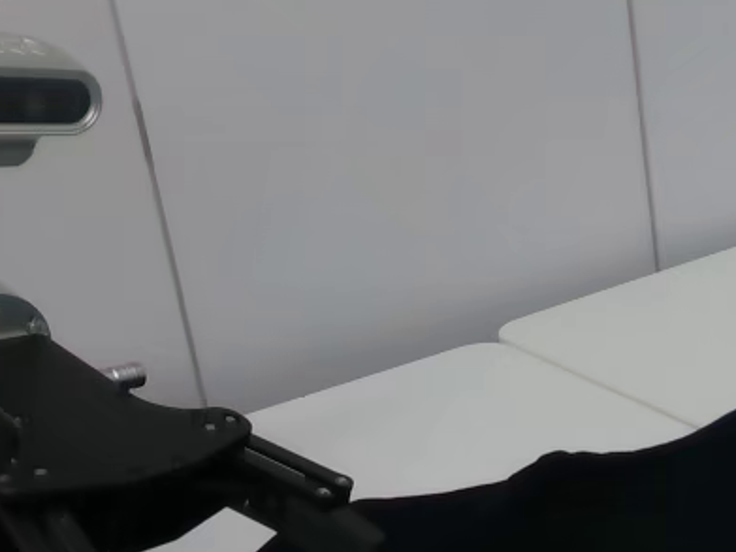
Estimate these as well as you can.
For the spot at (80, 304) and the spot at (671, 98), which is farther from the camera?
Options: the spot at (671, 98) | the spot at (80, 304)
the spot at (671, 98)
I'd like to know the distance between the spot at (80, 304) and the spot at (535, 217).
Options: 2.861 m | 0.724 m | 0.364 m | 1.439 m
0.364 m
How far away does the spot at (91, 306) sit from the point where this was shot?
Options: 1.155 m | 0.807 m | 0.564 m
0.807 m
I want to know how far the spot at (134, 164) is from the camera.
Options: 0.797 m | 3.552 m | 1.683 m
0.797 m
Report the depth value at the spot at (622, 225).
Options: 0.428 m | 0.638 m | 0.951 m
0.951 m
